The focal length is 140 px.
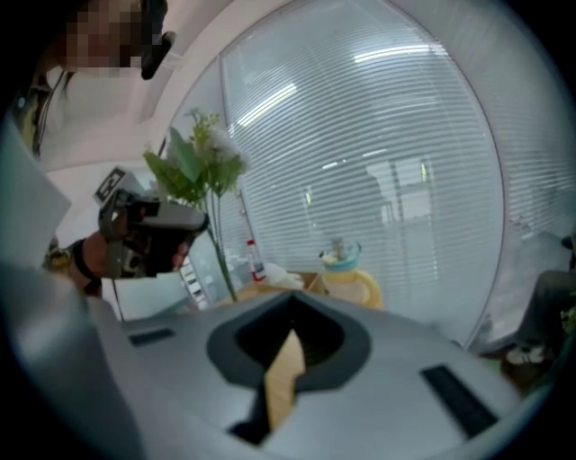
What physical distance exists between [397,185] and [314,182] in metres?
0.283

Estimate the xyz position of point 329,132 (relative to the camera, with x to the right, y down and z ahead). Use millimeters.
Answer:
(140, -338, 414)

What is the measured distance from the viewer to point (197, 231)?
0.152 metres

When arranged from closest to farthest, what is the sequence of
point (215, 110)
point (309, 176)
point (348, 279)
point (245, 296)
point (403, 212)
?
1. point (348, 279)
2. point (403, 212)
3. point (309, 176)
4. point (245, 296)
5. point (215, 110)

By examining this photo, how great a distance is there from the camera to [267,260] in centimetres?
68.7

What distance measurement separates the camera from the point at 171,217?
0.120m

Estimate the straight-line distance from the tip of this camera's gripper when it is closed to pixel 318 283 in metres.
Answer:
0.364

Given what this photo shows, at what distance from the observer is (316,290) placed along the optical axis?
411 mm

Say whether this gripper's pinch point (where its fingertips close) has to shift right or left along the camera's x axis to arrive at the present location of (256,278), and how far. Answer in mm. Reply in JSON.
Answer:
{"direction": "left", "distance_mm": 151}

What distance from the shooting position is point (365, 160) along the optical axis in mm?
384

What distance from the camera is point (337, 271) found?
33.0 cm

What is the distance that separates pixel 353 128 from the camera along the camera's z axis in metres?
0.372

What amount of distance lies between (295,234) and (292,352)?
423mm

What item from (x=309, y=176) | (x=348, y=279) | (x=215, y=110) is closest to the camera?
(x=348, y=279)

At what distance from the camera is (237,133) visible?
600mm

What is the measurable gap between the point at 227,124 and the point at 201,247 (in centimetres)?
96.1

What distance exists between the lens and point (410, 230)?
0.356 meters

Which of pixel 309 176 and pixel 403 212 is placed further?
pixel 309 176

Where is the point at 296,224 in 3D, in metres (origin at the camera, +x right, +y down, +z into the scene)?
(0.026, -0.015, 0.564)

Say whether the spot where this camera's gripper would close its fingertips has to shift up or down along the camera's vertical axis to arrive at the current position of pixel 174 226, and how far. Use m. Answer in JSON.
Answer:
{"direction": "up", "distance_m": 0.054}

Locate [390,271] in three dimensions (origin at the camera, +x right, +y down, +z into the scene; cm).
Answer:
(36.0, 15.9, 41.3)

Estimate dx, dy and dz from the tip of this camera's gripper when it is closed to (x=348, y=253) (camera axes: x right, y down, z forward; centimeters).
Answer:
(16.8, 1.9, 24.8)

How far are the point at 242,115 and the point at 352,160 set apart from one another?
0.595m

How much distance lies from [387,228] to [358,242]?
10.9 cm

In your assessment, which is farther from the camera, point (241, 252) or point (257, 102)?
point (241, 252)

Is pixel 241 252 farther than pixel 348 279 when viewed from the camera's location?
Yes

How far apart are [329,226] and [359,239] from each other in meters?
0.117
